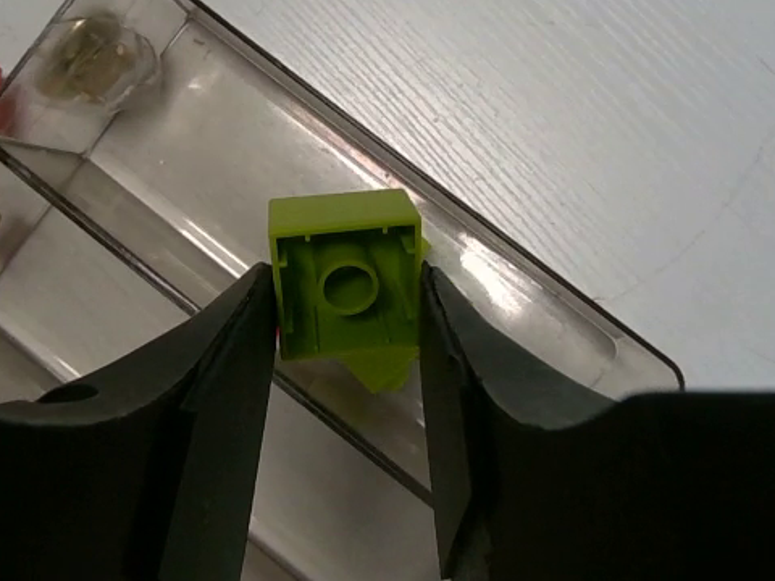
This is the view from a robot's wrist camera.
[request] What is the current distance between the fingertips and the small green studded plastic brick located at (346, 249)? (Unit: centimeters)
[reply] Approximately 1.5 cm.
